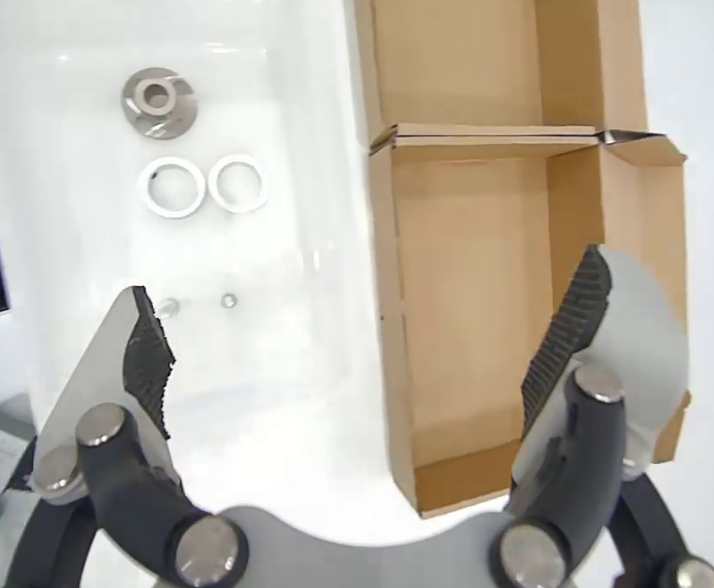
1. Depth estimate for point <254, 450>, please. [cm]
40.3 centimeters
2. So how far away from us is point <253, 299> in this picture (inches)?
15.2 inches
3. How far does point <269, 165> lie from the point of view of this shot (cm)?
37.3 centimeters
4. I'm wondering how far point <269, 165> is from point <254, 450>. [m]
0.255 meters
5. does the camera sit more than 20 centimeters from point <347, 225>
yes
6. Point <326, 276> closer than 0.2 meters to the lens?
no
